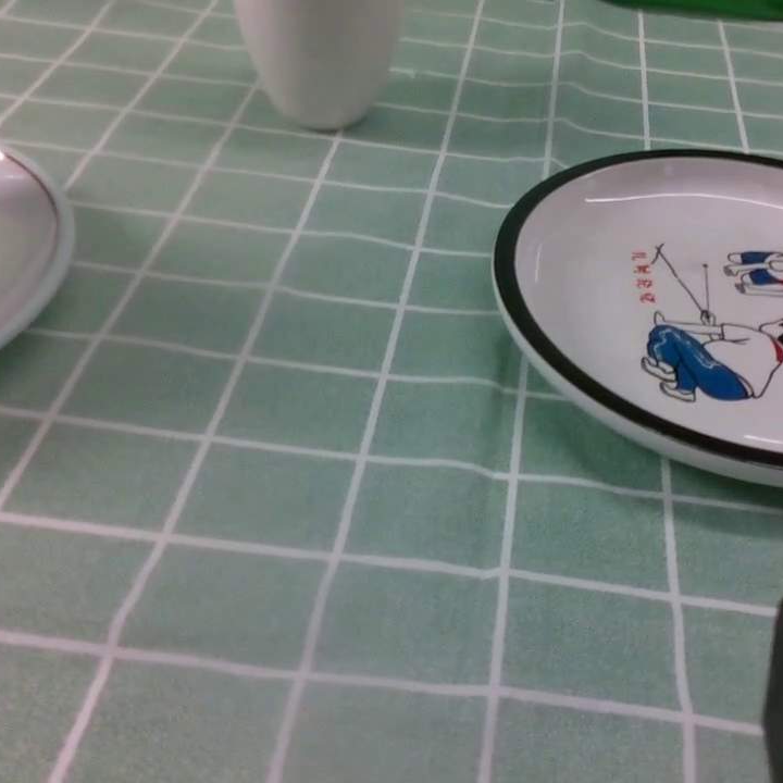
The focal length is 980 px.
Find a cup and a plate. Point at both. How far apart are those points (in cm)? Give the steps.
Cup: at (320, 41), depth ≈ 41.3 cm
Plate: at (749, 308), depth ≈ 37.4 cm
Offset in the image plane ≈ 20.5 cm
Depth offset = 41.3 − 37.4 = 3.9 cm
Distance = √(offset in the image plane² + depth offset²) = √(20.5² + 3.9²) = 20.9 cm
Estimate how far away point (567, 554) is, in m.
0.285
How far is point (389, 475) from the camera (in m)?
0.301
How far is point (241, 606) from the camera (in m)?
0.262
